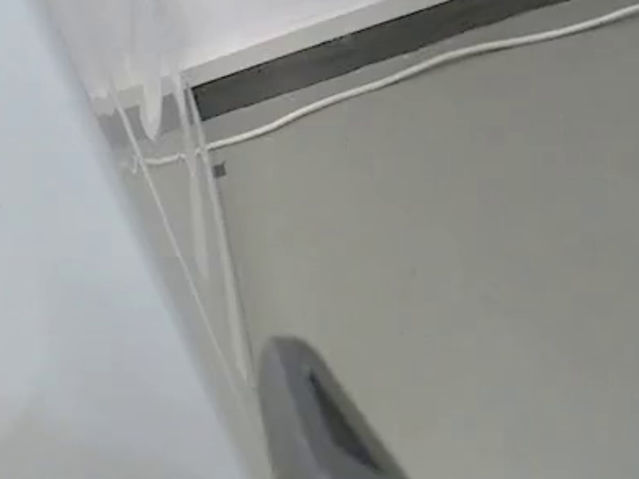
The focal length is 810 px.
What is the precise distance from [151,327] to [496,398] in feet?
1.072

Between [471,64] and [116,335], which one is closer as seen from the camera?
[116,335]

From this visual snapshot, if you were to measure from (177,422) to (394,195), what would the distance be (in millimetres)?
421

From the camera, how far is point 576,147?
0.770m

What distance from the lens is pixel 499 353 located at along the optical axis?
2.054 feet

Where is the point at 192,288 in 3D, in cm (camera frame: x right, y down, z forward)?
(-6.2, 2.3, 39.5)

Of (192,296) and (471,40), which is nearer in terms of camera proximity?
(192,296)

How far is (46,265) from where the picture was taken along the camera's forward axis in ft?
1.004

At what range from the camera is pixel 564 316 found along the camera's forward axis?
64.3 cm

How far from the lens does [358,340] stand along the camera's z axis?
65.4 cm

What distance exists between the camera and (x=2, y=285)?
0.308 m

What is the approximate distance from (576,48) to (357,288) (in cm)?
34.2

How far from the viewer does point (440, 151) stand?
79.9 cm

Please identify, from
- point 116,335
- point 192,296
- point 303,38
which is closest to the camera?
point 116,335

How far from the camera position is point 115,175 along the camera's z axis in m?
0.290

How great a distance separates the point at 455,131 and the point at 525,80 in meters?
0.089

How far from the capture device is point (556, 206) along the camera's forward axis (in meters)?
0.723

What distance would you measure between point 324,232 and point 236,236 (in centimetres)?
8.3

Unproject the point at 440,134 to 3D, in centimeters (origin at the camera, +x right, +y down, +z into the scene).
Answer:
(10.4, -9.6, 81.6)

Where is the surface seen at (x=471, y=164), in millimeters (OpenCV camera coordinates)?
(126, -65, 781)

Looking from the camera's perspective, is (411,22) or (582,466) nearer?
(582,466)

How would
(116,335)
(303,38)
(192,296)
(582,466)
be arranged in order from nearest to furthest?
(116,335)
(192,296)
(582,466)
(303,38)

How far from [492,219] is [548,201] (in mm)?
45
